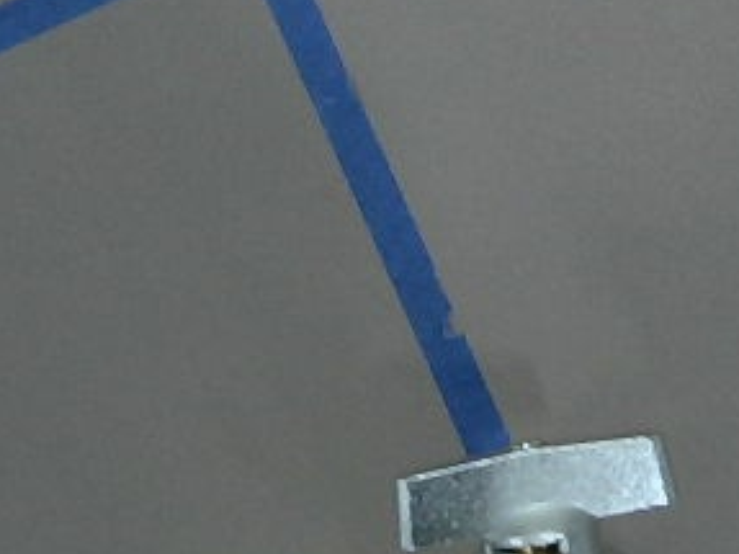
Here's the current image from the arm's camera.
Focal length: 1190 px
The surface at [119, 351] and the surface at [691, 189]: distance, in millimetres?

130mm

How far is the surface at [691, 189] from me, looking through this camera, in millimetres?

252mm

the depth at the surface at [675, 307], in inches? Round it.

10in

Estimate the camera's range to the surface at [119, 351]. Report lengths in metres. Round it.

0.27m

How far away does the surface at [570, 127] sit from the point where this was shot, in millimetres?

255mm

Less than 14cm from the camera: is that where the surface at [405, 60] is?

no

